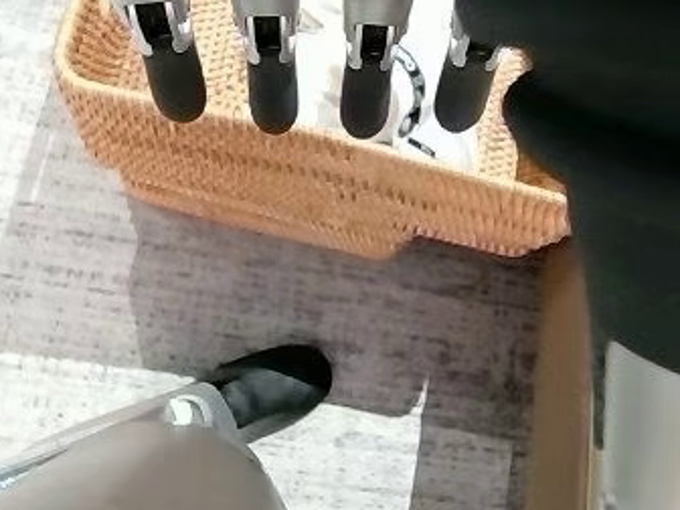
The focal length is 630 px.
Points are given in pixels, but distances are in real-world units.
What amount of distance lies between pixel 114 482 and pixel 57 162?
0.448 m

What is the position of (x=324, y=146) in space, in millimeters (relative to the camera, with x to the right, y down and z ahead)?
(-10, -67, 387)

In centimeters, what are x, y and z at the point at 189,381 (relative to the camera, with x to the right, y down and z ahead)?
(-13.1, 10.9, 53.8)

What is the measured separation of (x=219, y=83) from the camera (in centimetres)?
49.1

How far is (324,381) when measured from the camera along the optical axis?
21.81 inches

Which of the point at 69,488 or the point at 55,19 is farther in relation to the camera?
the point at 55,19

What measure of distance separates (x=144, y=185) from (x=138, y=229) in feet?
0.212

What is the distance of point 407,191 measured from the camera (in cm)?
42.8

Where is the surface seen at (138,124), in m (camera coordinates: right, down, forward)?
(-0.125, -0.081, 0.382)

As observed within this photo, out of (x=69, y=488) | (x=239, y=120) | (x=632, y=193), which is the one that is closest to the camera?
(x=632, y=193)

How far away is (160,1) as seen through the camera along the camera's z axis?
13.4cm

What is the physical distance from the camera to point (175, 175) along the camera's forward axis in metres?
0.450

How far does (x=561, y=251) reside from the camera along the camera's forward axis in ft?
1.593

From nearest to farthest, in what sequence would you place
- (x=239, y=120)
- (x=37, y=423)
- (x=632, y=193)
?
(x=632, y=193)
(x=239, y=120)
(x=37, y=423)

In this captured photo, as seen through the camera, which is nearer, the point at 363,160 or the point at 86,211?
the point at 363,160

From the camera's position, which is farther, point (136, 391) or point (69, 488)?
point (136, 391)

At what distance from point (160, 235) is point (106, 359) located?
0.389ft

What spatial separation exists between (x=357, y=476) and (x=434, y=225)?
0.768 ft

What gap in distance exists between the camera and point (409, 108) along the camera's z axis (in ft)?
1.438

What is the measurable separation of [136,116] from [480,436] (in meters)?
0.411

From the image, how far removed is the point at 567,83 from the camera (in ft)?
0.188

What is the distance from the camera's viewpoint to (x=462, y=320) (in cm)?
60.9

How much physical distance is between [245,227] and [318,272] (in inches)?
3.14
